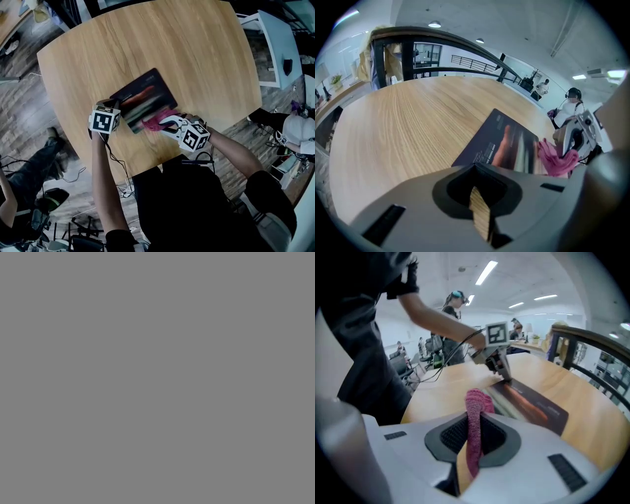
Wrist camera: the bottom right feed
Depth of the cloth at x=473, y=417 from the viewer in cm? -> The cloth at x=473, y=417 sits about 9.0 cm away.
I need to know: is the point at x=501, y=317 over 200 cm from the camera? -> yes
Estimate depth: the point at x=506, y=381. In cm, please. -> Maybe 26.4 cm.
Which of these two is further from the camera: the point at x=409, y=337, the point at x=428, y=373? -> Farther: the point at x=409, y=337
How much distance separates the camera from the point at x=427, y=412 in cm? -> 18.0 cm.
